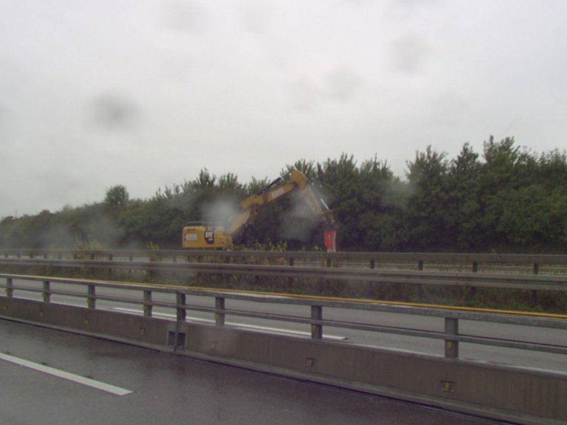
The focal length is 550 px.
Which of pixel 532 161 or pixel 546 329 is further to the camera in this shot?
pixel 532 161

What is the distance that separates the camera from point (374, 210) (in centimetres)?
4416

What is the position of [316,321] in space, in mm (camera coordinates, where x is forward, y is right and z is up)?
(9816, 603, -1898)

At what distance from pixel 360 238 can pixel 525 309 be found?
32.0m

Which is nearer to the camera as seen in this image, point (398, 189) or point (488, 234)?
point (488, 234)

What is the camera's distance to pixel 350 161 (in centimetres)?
4554

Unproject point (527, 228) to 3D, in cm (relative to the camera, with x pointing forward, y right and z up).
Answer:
(3471, 1525, -97)

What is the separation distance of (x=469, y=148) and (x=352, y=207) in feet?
31.2

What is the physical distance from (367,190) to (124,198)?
3684 cm

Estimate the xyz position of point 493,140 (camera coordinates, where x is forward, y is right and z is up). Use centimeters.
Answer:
(3898, 1464, 488)

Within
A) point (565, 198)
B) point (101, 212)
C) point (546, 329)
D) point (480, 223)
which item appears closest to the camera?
point (546, 329)

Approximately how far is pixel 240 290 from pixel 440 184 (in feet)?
88.0

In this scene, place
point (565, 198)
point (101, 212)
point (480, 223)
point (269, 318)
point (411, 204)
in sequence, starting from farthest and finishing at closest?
point (101, 212)
point (411, 204)
point (480, 223)
point (565, 198)
point (269, 318)

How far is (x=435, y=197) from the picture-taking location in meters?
38.7

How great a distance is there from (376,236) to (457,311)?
30.2 meters

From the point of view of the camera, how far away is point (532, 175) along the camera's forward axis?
36242 millimetres

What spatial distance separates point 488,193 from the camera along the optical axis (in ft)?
121

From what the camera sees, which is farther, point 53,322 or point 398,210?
point 398,210

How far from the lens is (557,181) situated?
35449 mm

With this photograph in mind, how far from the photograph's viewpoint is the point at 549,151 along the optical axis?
36888 mm

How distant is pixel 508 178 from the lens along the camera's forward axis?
37421 millimetres

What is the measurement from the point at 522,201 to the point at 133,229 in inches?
1635

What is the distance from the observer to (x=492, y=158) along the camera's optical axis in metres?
38.9
